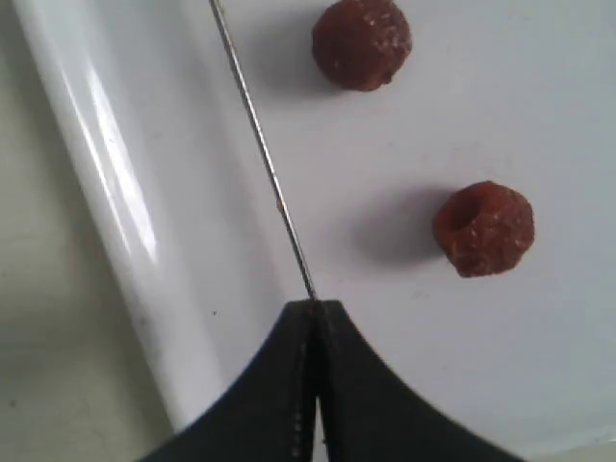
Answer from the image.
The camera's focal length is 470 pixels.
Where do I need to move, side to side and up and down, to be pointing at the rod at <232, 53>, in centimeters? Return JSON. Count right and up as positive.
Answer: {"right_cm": -2, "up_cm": 7}
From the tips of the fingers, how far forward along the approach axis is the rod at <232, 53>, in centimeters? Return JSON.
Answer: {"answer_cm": 5}
